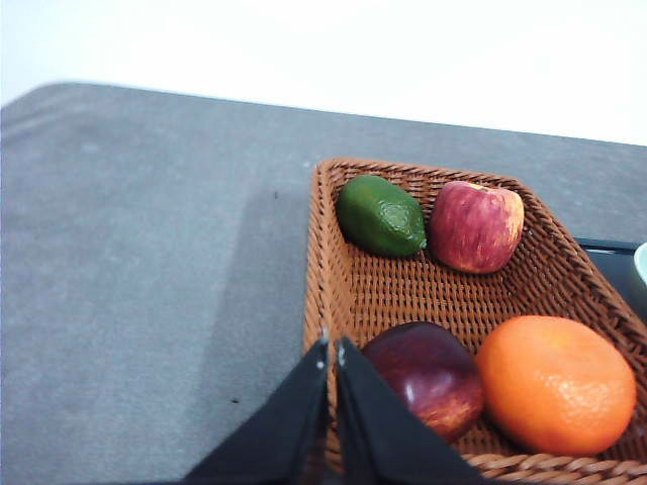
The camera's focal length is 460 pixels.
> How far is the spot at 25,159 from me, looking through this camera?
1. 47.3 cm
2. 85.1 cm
1
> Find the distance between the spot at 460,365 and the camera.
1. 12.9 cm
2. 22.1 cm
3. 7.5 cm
2
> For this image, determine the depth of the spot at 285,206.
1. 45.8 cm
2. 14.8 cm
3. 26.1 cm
1
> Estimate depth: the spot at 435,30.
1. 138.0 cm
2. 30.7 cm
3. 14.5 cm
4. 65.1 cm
4
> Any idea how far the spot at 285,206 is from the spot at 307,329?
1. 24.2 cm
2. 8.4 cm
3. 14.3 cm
1
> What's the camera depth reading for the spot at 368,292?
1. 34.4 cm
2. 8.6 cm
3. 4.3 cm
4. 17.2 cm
1
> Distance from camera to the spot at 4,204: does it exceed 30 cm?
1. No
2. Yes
2
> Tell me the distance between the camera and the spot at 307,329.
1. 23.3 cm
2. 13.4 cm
1
